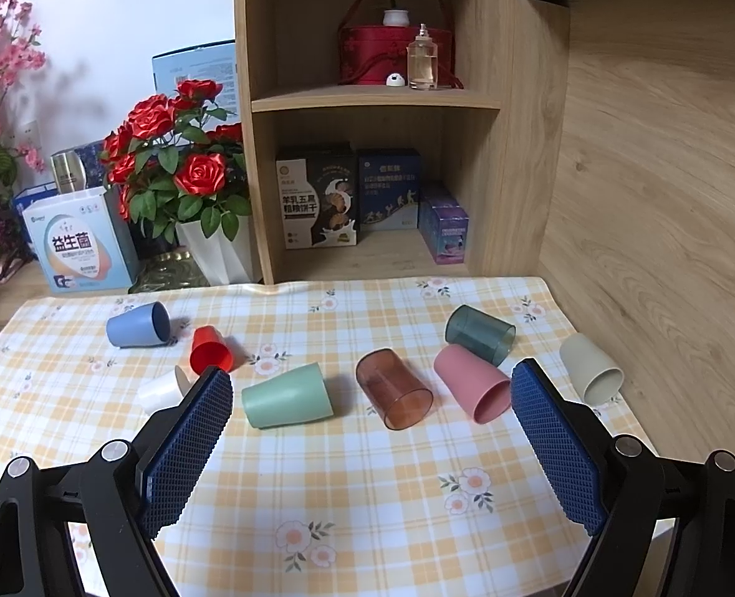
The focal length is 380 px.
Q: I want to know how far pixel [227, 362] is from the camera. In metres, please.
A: 0.551m
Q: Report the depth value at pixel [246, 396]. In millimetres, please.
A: 453mm
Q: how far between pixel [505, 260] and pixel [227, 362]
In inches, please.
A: 21.6in
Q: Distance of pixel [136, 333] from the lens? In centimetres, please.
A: 54.5cm
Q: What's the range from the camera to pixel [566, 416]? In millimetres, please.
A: 84mm
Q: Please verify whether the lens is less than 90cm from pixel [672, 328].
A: yes
